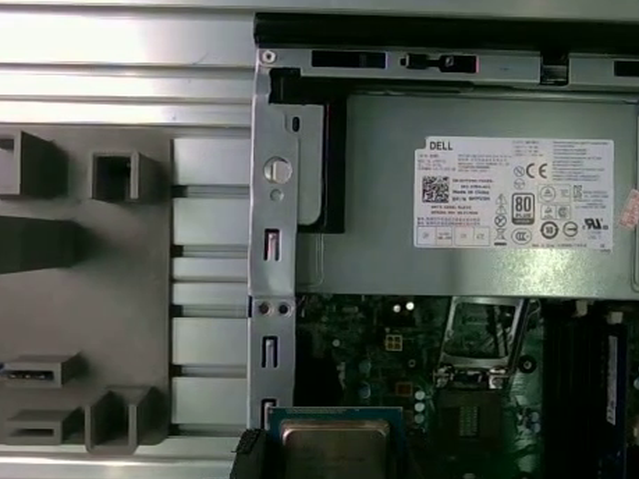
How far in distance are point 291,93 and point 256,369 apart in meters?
0.099

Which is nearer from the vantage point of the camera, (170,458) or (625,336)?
(625,336)

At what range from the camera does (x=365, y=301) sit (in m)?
0.352

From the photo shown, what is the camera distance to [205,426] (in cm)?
36.4

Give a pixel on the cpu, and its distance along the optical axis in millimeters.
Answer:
(334, 474), 146 millimeters

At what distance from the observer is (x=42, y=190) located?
0.339 m

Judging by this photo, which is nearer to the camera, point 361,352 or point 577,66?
point 577,66

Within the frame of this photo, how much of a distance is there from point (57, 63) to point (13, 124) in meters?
0.051

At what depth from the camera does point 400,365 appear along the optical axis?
351mm

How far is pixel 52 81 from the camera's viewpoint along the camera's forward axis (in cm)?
36.0

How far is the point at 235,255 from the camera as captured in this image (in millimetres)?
365

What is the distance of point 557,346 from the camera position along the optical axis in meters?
0.353

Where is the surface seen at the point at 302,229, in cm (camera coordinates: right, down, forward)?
(-0.6, -0.4, 20.1)

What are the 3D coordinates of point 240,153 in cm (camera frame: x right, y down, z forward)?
(-5.3, -5.7, 36.5)

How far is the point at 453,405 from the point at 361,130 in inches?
8.54

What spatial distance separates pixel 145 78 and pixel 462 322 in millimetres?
262

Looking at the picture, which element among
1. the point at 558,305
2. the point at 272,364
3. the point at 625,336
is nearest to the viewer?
the point at 272,364

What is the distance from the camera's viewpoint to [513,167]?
0.695 ft
